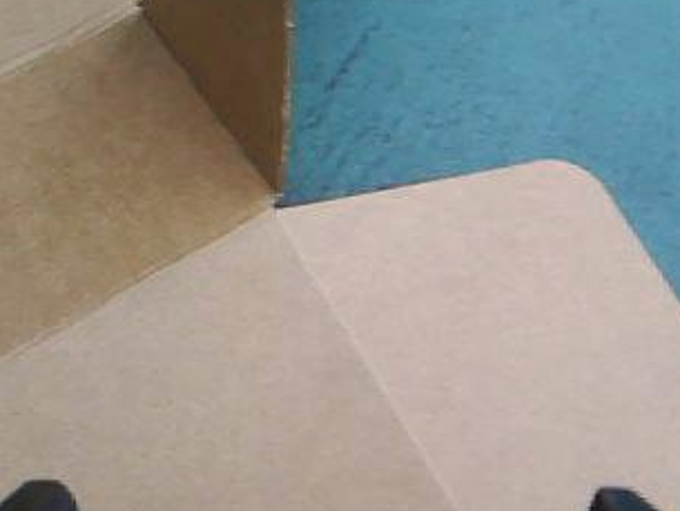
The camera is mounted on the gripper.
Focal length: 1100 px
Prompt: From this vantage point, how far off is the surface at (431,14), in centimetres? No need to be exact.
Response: About 39 cm.

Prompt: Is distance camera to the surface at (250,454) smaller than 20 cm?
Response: No

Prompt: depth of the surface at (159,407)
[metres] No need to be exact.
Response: Approximately 0.34 m.

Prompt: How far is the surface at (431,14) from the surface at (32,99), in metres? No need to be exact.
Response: Somewhere around 0.14 m.

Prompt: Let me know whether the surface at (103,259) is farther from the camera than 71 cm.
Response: No

